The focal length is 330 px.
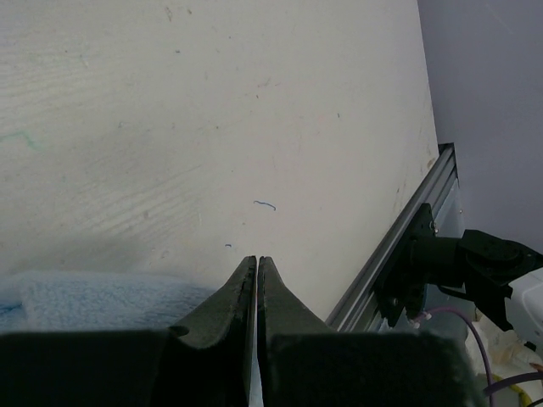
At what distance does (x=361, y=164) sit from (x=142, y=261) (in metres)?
0.257

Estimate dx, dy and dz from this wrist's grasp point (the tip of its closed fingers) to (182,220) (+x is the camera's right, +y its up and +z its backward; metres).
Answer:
(-0.046, 0.016, -0.043)

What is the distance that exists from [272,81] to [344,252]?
17.8cm

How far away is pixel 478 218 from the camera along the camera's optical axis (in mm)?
671

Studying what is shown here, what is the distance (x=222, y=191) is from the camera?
0.214 m

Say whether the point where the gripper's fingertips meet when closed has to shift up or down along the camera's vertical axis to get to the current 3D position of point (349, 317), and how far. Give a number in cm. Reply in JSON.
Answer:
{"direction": "down", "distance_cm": 8.8}

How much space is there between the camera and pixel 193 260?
19.7cm

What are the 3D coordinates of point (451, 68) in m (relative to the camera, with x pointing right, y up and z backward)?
(0.299, 0.237, -0.561)

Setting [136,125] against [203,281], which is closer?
[136,125]

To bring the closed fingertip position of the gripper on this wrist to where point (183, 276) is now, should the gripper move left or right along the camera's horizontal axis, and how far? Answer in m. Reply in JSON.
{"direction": "left", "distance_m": 0.046}

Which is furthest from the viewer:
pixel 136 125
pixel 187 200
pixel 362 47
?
pixel 362 47

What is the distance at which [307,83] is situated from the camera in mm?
282

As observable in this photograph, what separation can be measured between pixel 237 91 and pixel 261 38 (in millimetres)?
50

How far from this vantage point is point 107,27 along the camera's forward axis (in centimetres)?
15.9

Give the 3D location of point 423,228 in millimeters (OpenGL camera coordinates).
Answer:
(213, -32, -477)

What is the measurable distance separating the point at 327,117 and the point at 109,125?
199mm

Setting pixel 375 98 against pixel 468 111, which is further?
pixel 468 111

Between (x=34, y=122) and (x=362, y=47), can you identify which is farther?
(x=362, y=47)

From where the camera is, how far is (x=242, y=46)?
0.741 feet

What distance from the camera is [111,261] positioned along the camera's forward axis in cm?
16.1

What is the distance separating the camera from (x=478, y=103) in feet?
1.859

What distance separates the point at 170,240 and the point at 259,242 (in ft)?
0.237

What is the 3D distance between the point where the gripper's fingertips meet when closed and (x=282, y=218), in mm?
112

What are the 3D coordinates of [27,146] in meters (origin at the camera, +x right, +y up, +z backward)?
(-0.103, 0.025, -0.136)

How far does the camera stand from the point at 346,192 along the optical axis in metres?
0.334

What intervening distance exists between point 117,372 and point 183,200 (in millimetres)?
167

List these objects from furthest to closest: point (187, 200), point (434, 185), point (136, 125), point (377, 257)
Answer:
1. point (434, 185)
2. point (377, 257)
3. point (187, 200)
4. point (136, 125)
